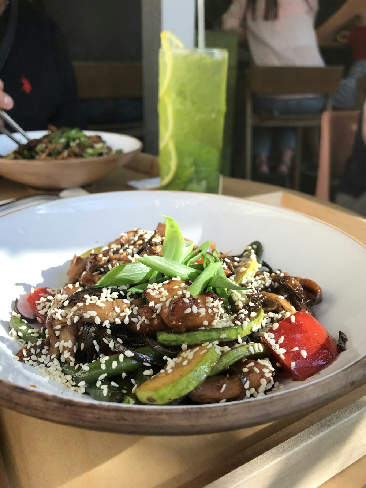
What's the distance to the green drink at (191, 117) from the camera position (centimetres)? 53.4 centimetres.
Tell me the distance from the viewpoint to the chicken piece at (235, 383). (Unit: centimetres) 28.5 centimetres.
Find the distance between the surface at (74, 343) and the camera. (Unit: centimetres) 31.7 centimetres.
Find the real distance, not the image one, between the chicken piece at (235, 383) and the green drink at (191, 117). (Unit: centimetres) 31.7 centimetres.
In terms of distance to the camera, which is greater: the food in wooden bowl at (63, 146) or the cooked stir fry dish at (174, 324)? The food in wooden bowl.
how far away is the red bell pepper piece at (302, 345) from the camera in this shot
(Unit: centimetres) 30.1 centimetres.
